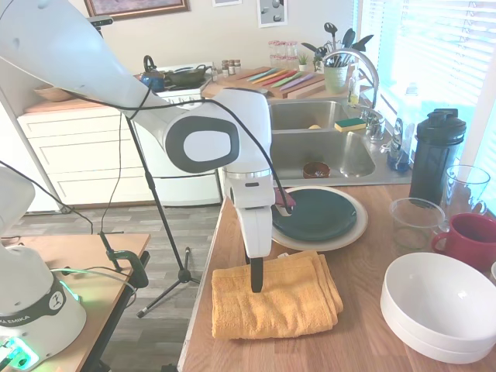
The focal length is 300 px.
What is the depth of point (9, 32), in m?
0.339
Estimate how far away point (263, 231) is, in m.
0.456
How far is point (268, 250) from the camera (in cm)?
46.4
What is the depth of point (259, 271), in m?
0.522
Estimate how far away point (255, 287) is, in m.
0.537
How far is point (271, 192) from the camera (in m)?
0.462
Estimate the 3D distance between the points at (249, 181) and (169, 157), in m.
0.130
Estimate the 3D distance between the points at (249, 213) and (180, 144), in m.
0.143
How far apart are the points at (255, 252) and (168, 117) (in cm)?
27.6
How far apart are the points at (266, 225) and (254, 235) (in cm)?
2.2
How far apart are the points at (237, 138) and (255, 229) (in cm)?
13.9
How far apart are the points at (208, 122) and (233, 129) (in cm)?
4.0
